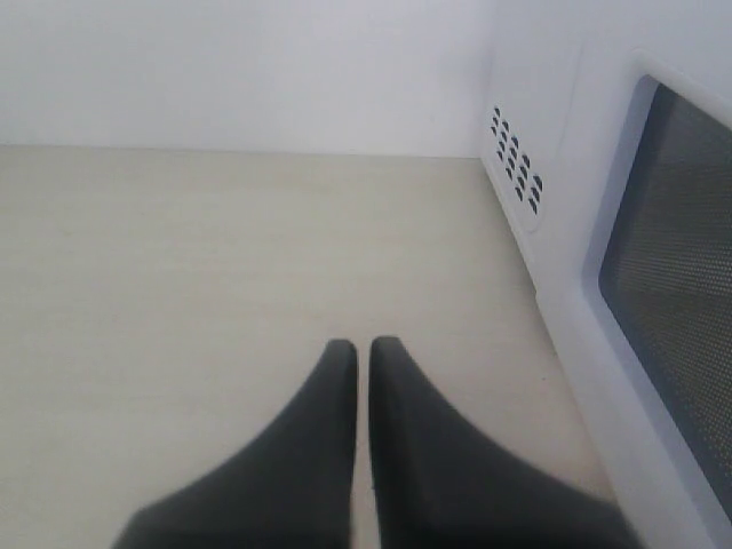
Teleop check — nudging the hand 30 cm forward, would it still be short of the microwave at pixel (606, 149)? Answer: nope
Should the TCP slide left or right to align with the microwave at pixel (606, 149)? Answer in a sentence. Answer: Compared with the jaws, the microwave at pixel (606, 149) is off to the right.
